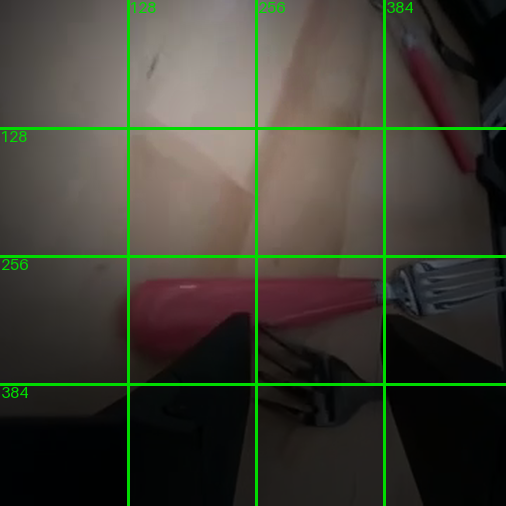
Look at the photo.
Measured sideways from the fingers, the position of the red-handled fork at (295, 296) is 0.6 cm to the left.
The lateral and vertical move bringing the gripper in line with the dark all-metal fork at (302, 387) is 0.4 cm to the left and 3.6 cm down.
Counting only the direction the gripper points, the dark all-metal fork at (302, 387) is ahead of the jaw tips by 2.9 cm.
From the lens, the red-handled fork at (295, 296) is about 15.4 cm away.
